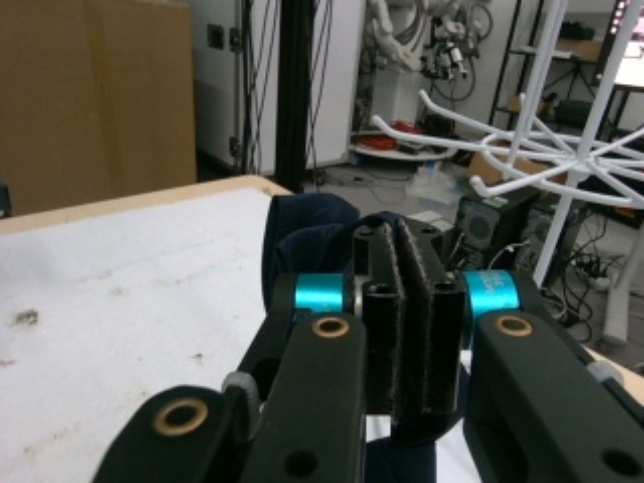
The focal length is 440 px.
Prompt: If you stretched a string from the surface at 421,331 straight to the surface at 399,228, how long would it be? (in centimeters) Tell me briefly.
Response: Around 3 cm.

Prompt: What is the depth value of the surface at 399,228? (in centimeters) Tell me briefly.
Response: I'd say 11 cm.

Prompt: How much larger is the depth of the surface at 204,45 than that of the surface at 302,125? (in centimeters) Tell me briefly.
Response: Estimated 80 cm.

